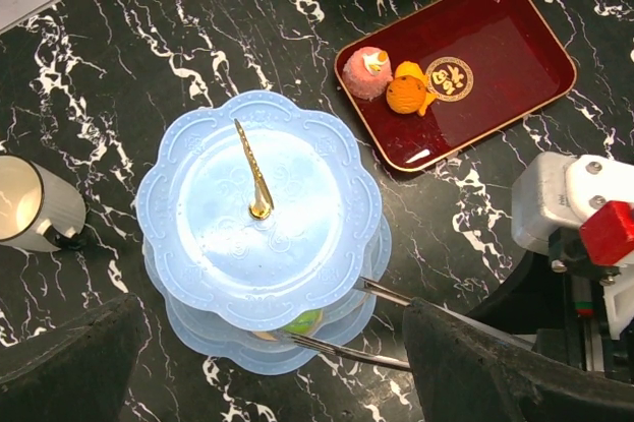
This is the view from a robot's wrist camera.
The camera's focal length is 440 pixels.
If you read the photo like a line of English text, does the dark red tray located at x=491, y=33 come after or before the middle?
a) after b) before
a
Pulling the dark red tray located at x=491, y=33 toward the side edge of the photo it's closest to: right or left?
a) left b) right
b
